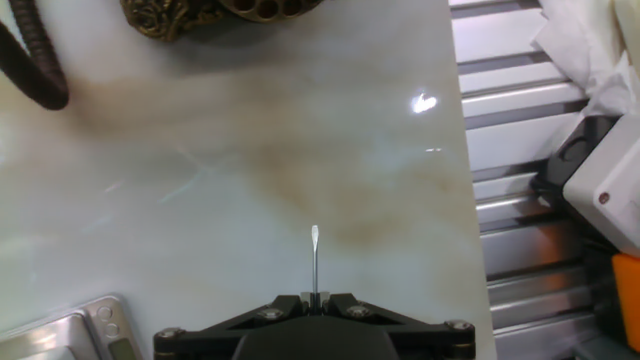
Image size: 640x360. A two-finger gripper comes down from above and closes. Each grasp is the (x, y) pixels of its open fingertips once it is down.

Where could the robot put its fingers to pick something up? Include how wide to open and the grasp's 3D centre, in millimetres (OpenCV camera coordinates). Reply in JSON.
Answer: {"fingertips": [[295, 246], [334, 244]], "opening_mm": 28, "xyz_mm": [-6, 50, 326]}

